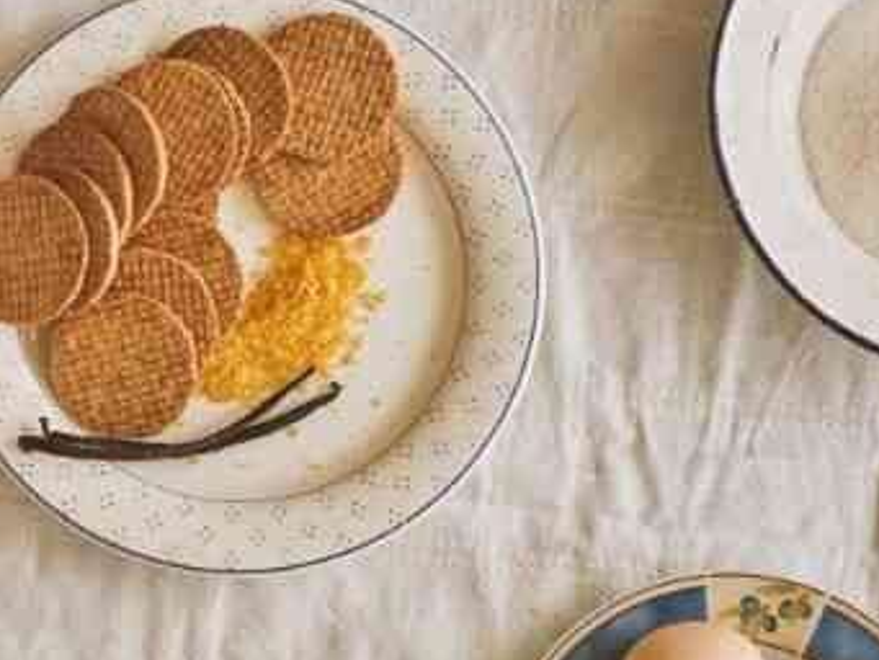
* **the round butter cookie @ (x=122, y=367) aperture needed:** 2.3in.
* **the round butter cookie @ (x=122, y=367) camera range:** 45.3in.
